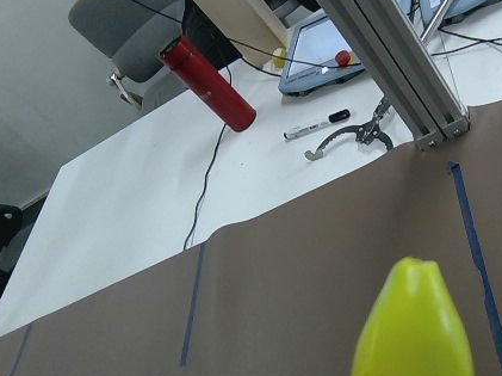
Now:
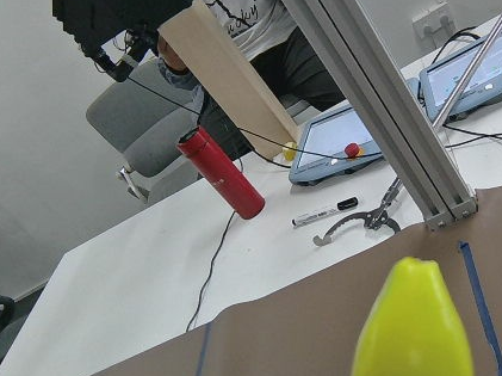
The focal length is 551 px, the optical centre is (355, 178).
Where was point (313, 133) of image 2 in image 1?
[302, 38]
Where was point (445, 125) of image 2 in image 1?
[440, 29]
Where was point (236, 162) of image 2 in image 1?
[223, 72]
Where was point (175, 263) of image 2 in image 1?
[170, 177]
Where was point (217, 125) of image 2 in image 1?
[202, 31]
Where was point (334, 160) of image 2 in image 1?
[324, 69]
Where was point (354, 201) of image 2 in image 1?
[346, 113]
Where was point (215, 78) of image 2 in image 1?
out of view
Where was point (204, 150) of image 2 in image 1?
[188, 62]
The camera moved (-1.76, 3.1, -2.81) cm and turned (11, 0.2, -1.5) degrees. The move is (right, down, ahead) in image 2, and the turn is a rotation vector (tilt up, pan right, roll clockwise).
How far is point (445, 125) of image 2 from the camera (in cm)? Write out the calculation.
Match in image 1: (440, 29)
Lens distortion: small
Without the rotation = (440, 29) rotated by (-11, -0.2, 1.5) degrees = (438, 140)
Disparity in y = 140 - 125 = 15 px
Pixels from centre = 140 - 178 = -38 px
Depth = (focal length * move down - pixels from centre * move ahead) / disparity = (551 * 3.1 - (-38) * (-2.81)) / 15 = (1708.1 - 106.78) / 15 = 1601.32 / 15 = 106.8 cm
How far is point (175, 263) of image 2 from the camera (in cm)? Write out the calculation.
Match in image 1: (170, 177)
Lens distortion: small
Without the rotation = (170, 177) rotated by (-11, -0.2, 1.5) degrees = (163, 279)
Disparity in y = 279 - 263 = 16 px
Pixels from centre = 279 - 178 = 101 px
Depth = (focal length * move down - pixels from centre * move ahead) / disparity = (551 * 3.1 - 101 * (-2.81)) / 16 = (1708.1 - (-283.81)) / 16 = 1991.91 / 16 = 124.5 cm
